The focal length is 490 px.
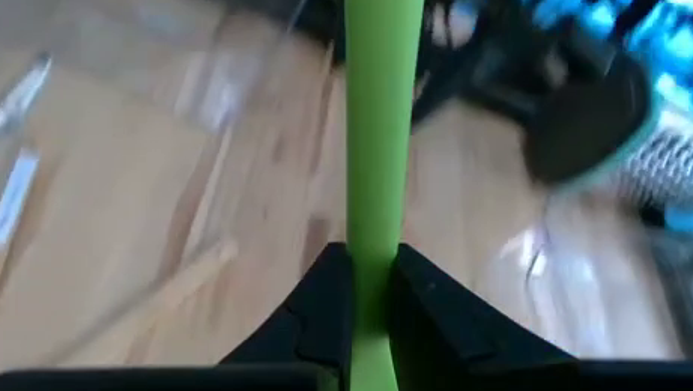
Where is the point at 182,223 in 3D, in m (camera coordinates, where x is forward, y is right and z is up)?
(0.361, -0.123, -0.021)

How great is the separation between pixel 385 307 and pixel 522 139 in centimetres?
54.6

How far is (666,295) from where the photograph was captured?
1.797 ft

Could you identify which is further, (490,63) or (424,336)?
(490,63)

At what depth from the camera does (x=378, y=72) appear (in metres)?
0.08

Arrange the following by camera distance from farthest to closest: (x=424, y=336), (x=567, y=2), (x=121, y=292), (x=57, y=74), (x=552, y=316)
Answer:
1. (x=552, y=316)
2. (x=57, y=74)
3. (x=121, y=292)
4. (x=567, y=2)
5. (x=424, y=336)

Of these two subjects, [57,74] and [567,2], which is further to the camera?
[57,74]

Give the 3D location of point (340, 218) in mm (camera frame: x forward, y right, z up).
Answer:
(424, -6, -20)

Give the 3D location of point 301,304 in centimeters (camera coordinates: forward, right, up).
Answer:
(7.5, -0.7, -1.7)

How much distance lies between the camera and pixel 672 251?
581 millimetres

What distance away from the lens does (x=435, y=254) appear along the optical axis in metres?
0.45

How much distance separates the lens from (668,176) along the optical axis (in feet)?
1.70

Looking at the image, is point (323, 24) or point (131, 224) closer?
point (131, 224)

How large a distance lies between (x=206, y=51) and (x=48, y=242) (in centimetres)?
23.2

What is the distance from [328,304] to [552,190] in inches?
20.29

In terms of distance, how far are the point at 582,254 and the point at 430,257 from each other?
19.4cm

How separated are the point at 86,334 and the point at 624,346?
47.1 centimetres

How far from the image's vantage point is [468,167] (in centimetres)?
52.9

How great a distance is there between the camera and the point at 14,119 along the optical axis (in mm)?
346

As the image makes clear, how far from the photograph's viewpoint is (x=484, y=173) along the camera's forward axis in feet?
1.75

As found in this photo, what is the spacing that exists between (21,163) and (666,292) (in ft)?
2.08

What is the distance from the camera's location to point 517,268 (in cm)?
48.1

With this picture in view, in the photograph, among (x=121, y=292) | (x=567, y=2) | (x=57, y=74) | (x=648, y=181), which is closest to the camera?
(x=567, y=2)
